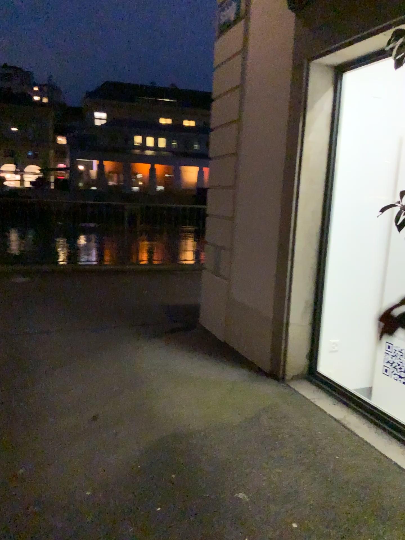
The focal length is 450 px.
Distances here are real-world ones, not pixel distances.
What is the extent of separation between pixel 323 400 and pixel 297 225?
1157 millimetres

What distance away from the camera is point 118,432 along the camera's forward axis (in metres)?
2.51

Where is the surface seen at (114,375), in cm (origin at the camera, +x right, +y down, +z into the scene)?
(-64, 81, 326)

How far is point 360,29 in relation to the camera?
97.8 inches

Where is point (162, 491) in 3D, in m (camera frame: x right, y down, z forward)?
(-0.18, 1.03, 2.04)

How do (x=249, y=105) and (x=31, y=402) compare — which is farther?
(x=249, y=105)

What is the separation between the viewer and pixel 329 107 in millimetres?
2980

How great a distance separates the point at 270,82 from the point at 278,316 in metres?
1.73

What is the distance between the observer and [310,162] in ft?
9.92

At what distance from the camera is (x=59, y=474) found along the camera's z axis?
7.07ft

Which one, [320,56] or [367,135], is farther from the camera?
[367,135]

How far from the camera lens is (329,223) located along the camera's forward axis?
3.18 m

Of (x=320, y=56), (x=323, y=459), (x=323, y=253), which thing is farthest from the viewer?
(x=323, y=253)

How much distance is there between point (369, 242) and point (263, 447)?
178 centimetres

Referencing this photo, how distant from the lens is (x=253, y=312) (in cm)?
355

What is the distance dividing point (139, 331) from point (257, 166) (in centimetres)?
191

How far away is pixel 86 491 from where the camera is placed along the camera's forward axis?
2039 mm

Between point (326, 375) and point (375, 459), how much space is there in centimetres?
116

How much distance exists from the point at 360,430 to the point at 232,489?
0.90 metres

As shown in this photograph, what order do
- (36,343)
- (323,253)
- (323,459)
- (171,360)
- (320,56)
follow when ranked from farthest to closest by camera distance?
(36,343) → (171,360) → (323,253) → (320,56) → (323,459)

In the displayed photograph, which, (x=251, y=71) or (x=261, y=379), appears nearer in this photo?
(x=261, y=379)

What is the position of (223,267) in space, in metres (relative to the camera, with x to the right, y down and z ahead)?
(0.20, 0.03, 4.03)

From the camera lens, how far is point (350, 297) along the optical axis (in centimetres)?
341
